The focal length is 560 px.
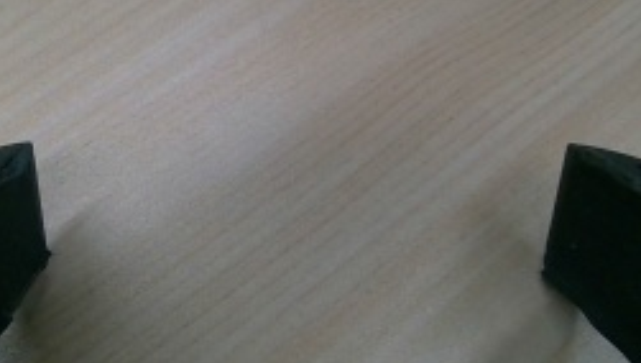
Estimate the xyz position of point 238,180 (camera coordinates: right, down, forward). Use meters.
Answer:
(-0.016, 0.000, 0.107)

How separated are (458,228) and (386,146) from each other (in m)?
0.020

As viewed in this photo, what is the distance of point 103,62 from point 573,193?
3.59 inches

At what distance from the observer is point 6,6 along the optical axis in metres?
0.116

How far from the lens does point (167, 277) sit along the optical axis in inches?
3.89

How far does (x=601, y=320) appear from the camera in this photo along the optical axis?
8.4 cm

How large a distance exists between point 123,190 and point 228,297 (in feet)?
0.095

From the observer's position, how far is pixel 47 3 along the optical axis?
0.117m

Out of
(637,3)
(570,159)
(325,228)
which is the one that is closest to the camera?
(570,159)

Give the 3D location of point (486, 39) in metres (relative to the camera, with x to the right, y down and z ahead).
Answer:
(0.036, -0.031, 0.126)

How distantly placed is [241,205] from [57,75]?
4.9 centimetres

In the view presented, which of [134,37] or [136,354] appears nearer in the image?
[136,354]

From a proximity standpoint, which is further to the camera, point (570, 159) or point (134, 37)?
point (134, 37)

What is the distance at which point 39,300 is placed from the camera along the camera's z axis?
94mm

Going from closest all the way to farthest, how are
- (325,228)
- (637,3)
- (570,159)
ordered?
(570,159) → (325,228) → (637,3)

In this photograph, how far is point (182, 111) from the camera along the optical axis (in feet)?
0.365

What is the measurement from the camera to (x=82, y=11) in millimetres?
117

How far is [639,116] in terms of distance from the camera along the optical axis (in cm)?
12.2

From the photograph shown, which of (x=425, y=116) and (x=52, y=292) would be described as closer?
(x=52, y=292)

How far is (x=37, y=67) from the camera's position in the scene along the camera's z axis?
0.364 ft

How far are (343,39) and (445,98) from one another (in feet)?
0.082

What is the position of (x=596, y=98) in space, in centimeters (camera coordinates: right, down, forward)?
(5.7, -1.8, 12.3)

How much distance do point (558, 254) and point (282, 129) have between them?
54 mm
